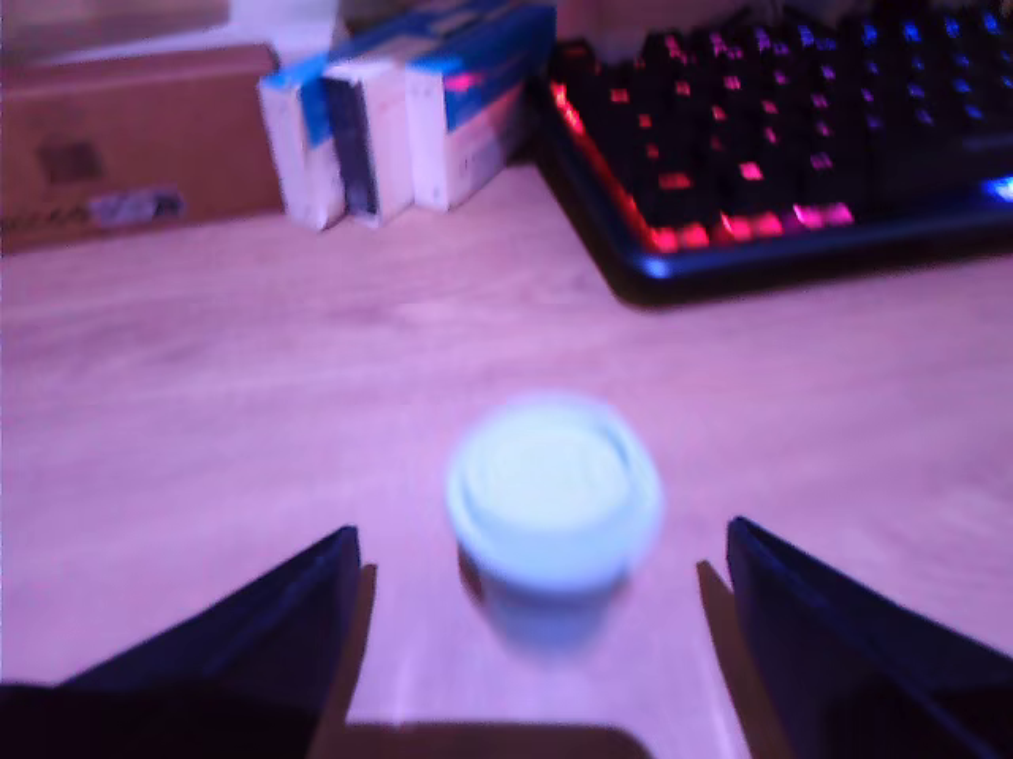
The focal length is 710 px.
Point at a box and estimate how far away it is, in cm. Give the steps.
Pixel: (133, 135)
Edge pixels: (130, 56), (148, 229)
Span in the image = sqrt((148 - 130)**2 + (229 - 56)**2) = 174 px
True span ~ 5.7 cm
Depth = focal length * true span / span in the image = 710 * 5.7 / 174 = 23.3 cm
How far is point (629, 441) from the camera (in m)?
0.12
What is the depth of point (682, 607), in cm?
14.6
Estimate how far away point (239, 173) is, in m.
0.26
